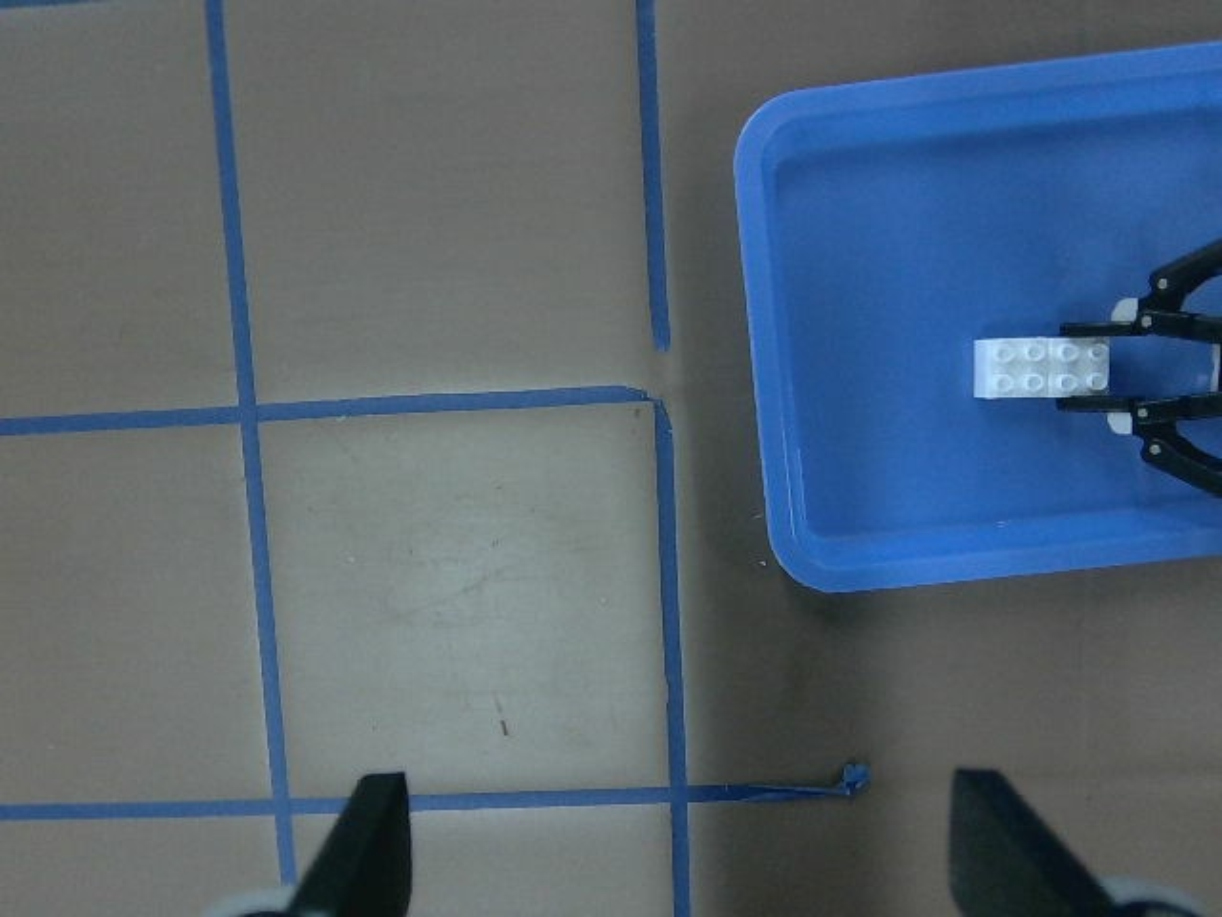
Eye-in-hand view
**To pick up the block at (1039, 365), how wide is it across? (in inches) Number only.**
1.3

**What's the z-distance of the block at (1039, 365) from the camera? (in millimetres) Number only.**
478

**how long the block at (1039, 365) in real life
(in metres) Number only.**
0.070

